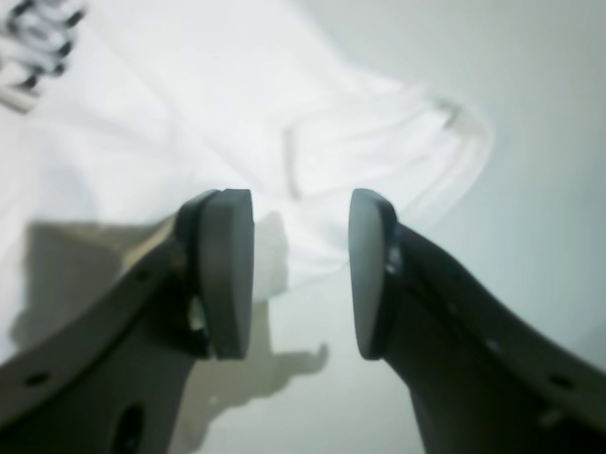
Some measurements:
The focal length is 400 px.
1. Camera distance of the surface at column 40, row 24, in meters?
0.176 m
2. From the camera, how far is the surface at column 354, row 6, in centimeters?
22.4 cm
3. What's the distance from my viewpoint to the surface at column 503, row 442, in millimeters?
55 mm
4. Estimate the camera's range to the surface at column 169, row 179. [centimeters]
19.8 cm
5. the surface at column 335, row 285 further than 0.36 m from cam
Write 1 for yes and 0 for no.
0
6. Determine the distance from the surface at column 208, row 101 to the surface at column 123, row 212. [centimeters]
6.7 cm
